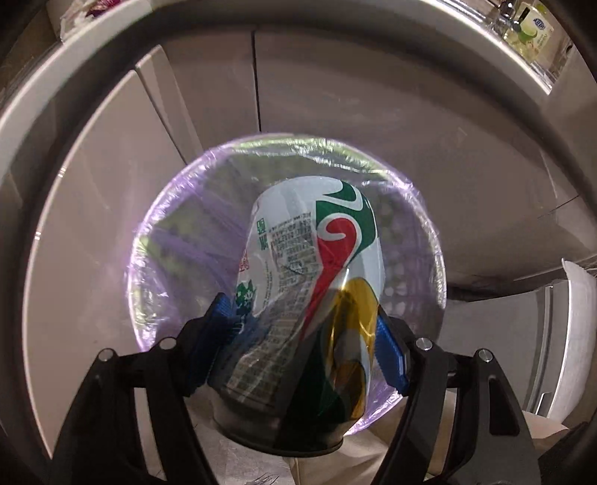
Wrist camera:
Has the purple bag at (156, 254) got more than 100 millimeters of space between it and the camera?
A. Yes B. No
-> A.
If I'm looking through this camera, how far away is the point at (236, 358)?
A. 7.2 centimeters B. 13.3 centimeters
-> A.
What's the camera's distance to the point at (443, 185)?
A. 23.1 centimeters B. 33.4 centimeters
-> A.
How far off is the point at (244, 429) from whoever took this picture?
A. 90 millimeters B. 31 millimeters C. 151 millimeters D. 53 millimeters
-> D.
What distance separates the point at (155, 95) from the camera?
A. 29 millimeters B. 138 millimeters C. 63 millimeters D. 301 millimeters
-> B.
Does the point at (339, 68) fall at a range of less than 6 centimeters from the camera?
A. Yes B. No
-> B.
